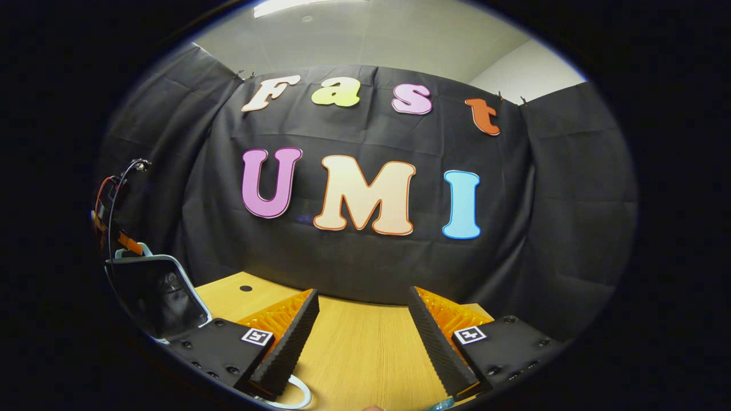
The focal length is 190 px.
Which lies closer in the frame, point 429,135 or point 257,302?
point 257,302

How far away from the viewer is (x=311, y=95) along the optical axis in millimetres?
717

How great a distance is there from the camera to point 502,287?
2.228ft

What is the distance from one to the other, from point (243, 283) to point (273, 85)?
116.6 cm

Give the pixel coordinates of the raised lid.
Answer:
(156, 291)

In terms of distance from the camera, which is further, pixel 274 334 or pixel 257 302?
pixel 257 302

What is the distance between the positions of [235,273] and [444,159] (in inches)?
43.42

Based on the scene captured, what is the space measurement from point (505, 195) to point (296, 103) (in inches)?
43.63

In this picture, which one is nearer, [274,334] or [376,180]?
[274,334]

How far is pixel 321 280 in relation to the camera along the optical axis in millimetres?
654

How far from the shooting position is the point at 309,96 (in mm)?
715

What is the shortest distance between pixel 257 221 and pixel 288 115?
0.560m

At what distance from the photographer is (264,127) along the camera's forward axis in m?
0.682

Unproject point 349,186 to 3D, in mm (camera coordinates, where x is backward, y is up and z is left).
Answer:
(-668, 99, 60)

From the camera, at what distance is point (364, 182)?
67.5 centimetres

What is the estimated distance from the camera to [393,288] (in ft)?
2.142

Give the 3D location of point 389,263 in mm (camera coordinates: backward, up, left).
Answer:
(-655, -225, -88)

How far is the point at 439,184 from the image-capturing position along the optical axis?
2.259ft
